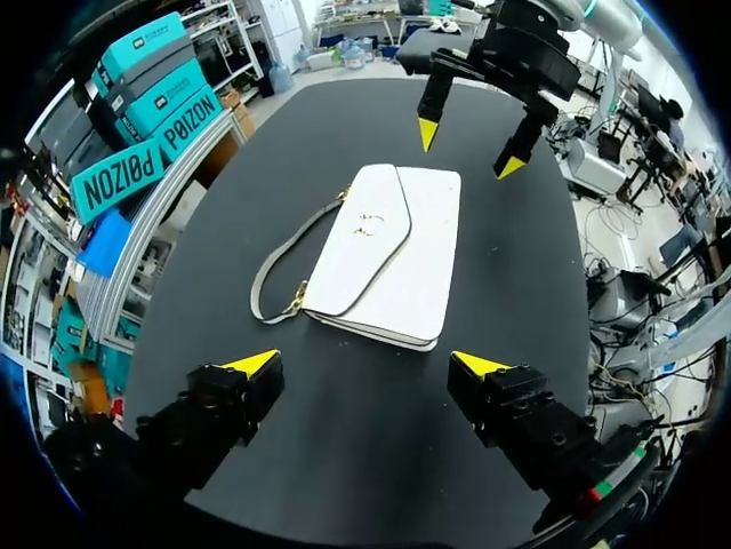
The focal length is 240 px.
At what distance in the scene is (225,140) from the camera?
84.8cm

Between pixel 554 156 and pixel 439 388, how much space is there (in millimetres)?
482

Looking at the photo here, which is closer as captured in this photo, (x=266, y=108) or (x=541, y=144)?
(x=541, y=144)

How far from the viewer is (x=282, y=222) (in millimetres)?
341

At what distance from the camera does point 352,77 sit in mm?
2546

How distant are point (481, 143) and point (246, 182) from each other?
0.452m

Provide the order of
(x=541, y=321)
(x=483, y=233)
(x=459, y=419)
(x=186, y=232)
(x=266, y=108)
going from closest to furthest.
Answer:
(x=459, y=419), (x=541, y=321), (x=483, y=233), (x=186, y=232), (x=266, y=108)

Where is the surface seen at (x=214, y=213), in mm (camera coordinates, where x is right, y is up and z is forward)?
(-286, 112, 387)

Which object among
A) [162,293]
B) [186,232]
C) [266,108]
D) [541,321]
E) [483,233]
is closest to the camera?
[541,321]

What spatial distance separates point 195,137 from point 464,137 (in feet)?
3.021

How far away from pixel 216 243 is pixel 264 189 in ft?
0.413

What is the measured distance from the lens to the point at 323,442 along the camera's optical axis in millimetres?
205

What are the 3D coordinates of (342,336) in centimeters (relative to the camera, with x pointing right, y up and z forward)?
(-2.5, -6.9, 25.4)

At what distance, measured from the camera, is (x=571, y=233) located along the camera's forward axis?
0.259 meters

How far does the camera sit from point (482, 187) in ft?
1.038

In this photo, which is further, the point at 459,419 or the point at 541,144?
the point at 541,144

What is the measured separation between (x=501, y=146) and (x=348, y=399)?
1.552 feet

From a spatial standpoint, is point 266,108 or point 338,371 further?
point 266,108

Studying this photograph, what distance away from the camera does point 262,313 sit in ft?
0.920

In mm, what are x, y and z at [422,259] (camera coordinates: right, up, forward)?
(53, 12, 219)

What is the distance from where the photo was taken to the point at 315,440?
0.677 feet

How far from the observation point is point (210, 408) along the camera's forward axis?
0.053 m
